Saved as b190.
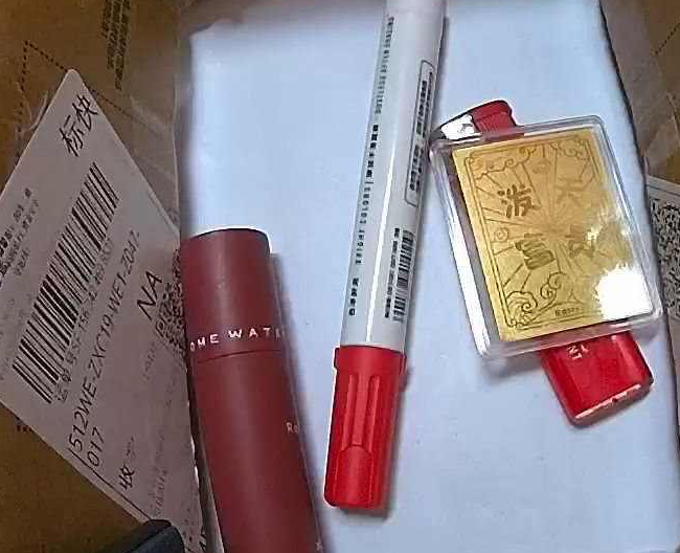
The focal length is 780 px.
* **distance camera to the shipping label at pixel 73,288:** 6in
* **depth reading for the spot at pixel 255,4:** 9in
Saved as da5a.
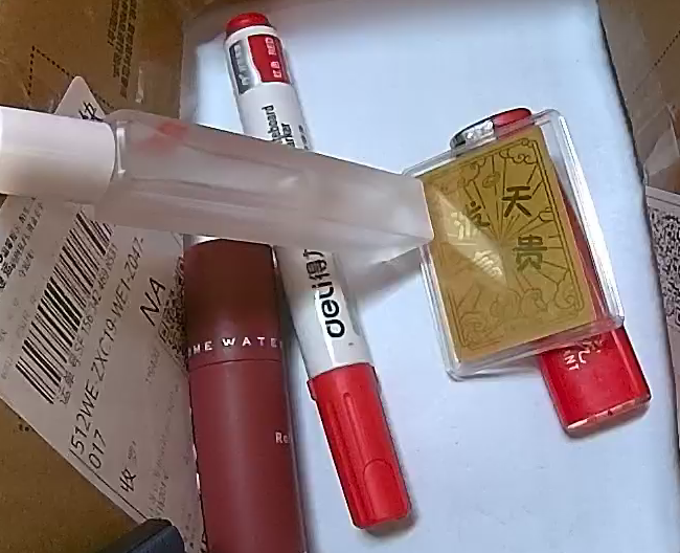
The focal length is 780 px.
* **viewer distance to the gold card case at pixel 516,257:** 8in
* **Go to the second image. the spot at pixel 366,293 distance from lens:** 8in
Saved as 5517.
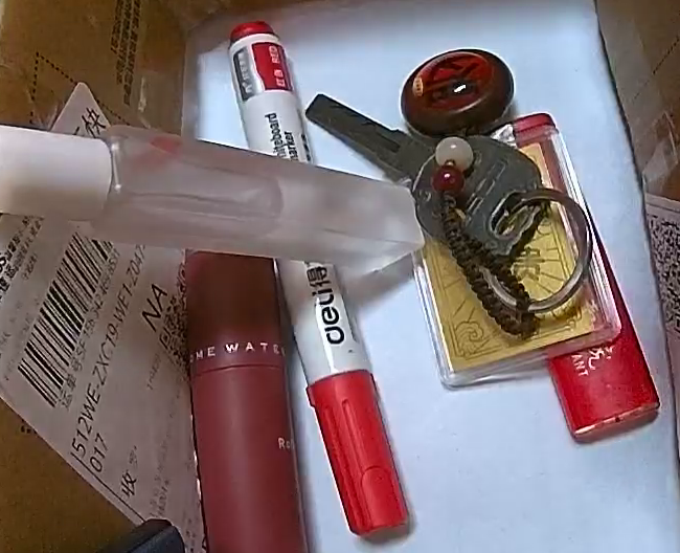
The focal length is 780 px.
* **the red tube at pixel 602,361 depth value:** 8in
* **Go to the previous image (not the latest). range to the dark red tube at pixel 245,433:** 7in
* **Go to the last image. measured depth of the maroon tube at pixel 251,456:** 8in
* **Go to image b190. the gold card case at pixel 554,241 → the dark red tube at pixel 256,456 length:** 4in
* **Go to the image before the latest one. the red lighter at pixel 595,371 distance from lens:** 7in
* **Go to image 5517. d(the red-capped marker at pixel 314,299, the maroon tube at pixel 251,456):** 2in
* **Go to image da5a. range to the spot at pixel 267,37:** 8in
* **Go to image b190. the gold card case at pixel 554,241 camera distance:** 7in
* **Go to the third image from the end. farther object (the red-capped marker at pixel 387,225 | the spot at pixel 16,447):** the red-capped marker at pixel 387,225
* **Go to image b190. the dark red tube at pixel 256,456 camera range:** 7in
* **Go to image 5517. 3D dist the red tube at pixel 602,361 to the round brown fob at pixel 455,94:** 3in
